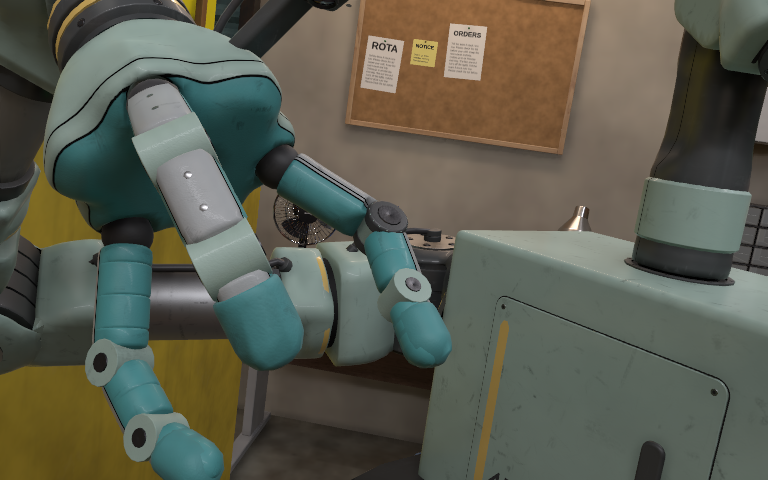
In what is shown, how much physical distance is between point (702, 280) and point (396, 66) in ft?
7.879

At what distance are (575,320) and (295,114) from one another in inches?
98.71

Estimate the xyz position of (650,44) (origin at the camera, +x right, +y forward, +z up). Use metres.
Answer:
(1.038, 2.575, 0.761)

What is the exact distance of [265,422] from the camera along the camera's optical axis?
2.897m

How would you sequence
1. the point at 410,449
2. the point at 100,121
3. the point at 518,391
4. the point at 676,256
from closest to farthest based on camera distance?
the point at 100,121
the point at 676,256
the point at 518,391
the point at 410,449

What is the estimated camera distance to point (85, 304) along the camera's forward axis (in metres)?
0.458

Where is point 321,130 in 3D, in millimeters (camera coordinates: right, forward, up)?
(-264, 2798, 463)

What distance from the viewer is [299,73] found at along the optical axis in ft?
9.098

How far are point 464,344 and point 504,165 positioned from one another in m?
2.304

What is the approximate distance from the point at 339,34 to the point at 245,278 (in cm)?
270.9

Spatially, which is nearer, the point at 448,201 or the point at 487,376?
the point at 487,376

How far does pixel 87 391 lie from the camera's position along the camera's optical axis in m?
1.119

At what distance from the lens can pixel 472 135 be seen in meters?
2.705

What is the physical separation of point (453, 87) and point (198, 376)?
63.10 inches

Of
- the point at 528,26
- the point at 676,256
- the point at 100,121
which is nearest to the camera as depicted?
the point at 100,121

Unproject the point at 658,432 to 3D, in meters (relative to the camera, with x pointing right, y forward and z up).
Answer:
(0.153, 0.370, -0.108)

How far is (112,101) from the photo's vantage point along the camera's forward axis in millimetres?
215

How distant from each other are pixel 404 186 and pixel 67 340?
236.0 cm

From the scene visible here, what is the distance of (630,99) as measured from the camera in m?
2.617

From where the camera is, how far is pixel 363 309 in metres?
0.544

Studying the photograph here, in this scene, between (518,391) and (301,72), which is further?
(301,72)

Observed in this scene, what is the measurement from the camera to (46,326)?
45.3 centimetres

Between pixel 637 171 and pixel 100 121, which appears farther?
pixel 637 171
